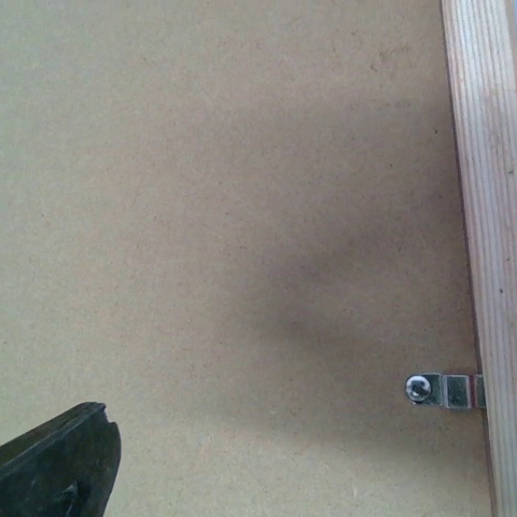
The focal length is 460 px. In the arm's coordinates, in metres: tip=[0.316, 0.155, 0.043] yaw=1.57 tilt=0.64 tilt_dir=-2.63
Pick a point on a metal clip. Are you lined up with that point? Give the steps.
Metal clip: pixel (447, 390)
Going straight down, the gripper lands at: (377, 400)
Error right in the picture ≈ 0.018 m
Error up in the picture ≈ 0.004 m
Picture right, in the arm's axes = (cos(yaw), sin(yaw)) = (cos(1.57), sin(1.57)) = (0.001, 1.000)
Picture up, in the arm's axes = (-sin(yaw), cos(yaw)) = (-1.000, 0.001)
Move = error right × picture right + error up × picture up = 0.018 × (0.001, 1.000) + 0.004 × (-1.000, 0.001) = (-0.004, 0.018) m
Goal = tip + move = (0.316, 0.155) + (-0.004, 0.018) = (0.312, 0.173) m
Distance to move = √((-0.004)² + 0.018²) = 0.018 m
Lined up (within 0.02 m)? 0.018 < 0.02, so yes
